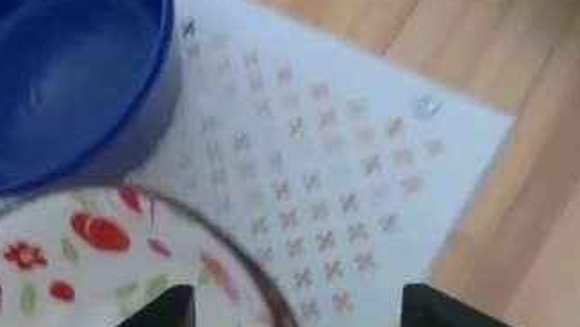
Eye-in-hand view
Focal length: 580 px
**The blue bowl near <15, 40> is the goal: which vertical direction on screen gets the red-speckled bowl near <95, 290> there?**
Up

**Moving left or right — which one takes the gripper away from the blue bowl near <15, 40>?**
Right

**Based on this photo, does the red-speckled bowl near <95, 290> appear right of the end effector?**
No

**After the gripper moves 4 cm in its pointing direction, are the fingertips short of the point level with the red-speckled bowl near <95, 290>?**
Yes

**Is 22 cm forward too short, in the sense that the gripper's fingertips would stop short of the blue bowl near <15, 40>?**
No

